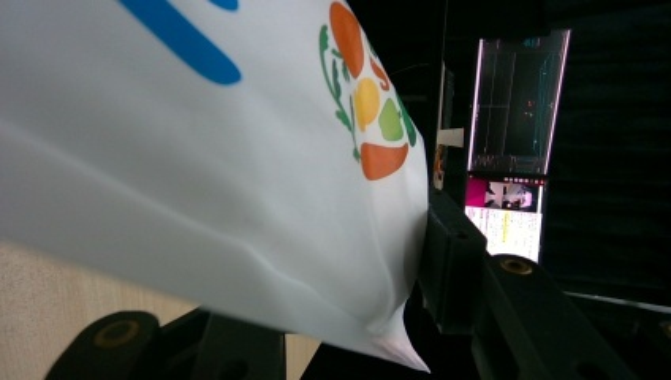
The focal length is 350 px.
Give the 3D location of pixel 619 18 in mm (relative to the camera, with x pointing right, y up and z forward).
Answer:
(1497, 902, 1799)

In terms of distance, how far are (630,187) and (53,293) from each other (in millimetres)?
2504

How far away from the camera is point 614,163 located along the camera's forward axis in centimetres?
190.9

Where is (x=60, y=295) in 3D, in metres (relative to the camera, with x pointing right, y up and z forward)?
(-0.135, -0.052, 0.168)

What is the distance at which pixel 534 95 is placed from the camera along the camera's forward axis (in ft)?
6.14

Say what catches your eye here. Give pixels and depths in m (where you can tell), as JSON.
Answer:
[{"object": "pouch", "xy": [197, 159]}, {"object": "lit monitor", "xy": [510, 143], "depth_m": 1.945}]

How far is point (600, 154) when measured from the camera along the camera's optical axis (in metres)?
1.92

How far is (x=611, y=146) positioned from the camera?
189.9cm

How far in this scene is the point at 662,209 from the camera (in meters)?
1.90

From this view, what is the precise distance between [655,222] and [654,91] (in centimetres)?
72.2

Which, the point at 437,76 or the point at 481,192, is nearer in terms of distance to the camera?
the point at 437,76

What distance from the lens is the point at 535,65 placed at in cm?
184.4

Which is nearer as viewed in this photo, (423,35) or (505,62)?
(423,35)

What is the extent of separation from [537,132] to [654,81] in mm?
626

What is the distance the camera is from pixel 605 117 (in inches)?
74.20

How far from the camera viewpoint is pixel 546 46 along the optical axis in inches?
71.54

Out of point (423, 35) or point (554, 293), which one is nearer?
point (554, 293)

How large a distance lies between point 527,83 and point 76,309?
7.095 feet
